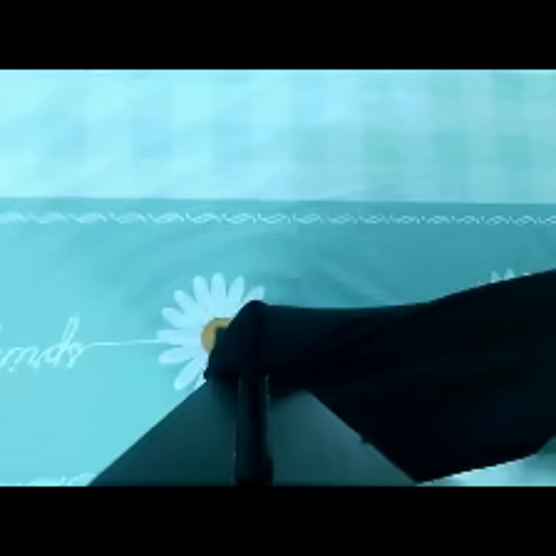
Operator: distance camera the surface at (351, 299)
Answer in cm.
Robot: About 57.8 cm
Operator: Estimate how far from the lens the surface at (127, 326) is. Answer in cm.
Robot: About 53.3 cm
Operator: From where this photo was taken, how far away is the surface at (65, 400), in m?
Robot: About 0.515 m
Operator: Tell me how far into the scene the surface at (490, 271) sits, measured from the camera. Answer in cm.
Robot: About 61.1 cm
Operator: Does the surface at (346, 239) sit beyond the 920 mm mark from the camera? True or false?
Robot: False
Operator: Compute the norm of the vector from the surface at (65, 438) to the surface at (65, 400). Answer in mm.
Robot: About 32 mm
